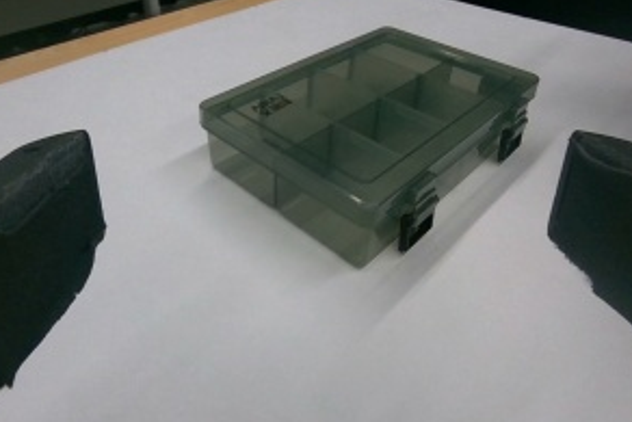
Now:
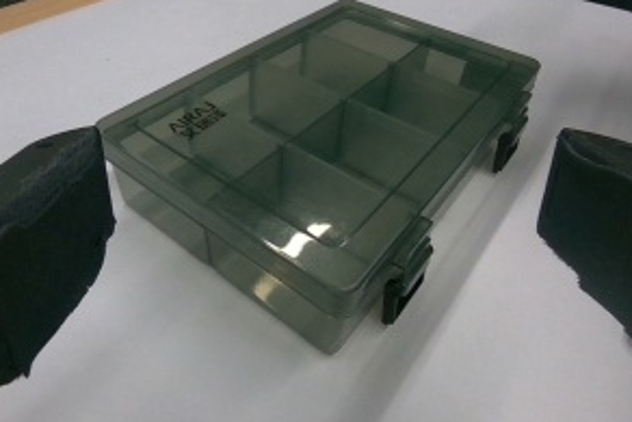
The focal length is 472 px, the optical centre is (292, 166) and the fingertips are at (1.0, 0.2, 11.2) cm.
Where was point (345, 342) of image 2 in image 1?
[371, 260]
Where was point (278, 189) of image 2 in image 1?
[327, 150]
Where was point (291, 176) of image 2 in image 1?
[337, 143]
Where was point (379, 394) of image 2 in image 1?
[393, 294]
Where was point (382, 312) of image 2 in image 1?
[398, 242]
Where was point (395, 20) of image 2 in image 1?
[425, 43]
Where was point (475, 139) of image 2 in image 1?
[475, 126]
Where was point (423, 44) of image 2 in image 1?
[446, 62]
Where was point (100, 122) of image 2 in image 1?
[202, 103]
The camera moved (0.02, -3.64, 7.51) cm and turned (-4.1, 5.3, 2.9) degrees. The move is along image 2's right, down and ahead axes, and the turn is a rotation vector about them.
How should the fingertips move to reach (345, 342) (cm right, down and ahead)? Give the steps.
Same point in image 1: (371, 260)
Lens distortion: small
Corrected for the turn = (371, 260) rotated by (4.1, -5.3, -2.9) degrees = (330, 222)
Disparity in y = 222 - 342 = -120 px
Pixels from centre = 222 - 166 = 56 px
Depth = (focal length · move down - pixels from centre · move ahead) / disparity = (472 · (-3.64) - 56 · 7.51) / (-120) = (-1718.08 - 420.56) / (-120) = -2138.64 / (-120) = 17.8 cm
Right of the camera = (x - centre x) · depth / focal length = (345 - 292) · 17.8 / 472 = 2.0 cm
Down from the camera = (y - centre y) · depth / focal length = (342 - 166) · 17.8 / 472 = 6.6 cm
Offset = (right, down, depth) - fingertips = (2.0, 6.6, 17.8) - (1.0, 0.2, 11.2) = (1.0, 6.4, 6.6) cm
Would closing now pinch that exact spot? no
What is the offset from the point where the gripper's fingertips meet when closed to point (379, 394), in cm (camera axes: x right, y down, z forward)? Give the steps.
Same point in image 1: (393, 294)
Lens distortion: small
Corrected for the turn = (393, 294) rotated by (4.1, -5.3, -2.9) degrees = (352, 253)
Disparity in y = 253 - 394 = -141 px
Pixels from centre = 253 - 166 = 87 px
Depth = (focal length · move down - pixels from centre · move ahead) / disparity = (472 · (-3.64) - 87 · 7.51) / (-141) = (-1718.08 - 653.37) / (-141) = -2371.45 / (-141) = 16.8 cm
Right of the camera = (x - centre x) · depth / focal length = (379 - 292) · 16.8 / 472 = 3.1 cm
Down from the camera = (y - centre y) · depth / focal length = (394 - 166) · 16.8 / 472 = 8.1 cm
Offset = (right, down, depth) - fingertips = (3.1, 8.1, 16.8) - (1.0, 0.2, 11.2) = (2.1, 7.9, 5.6) cm
Would closing now pinch that exact spot? no
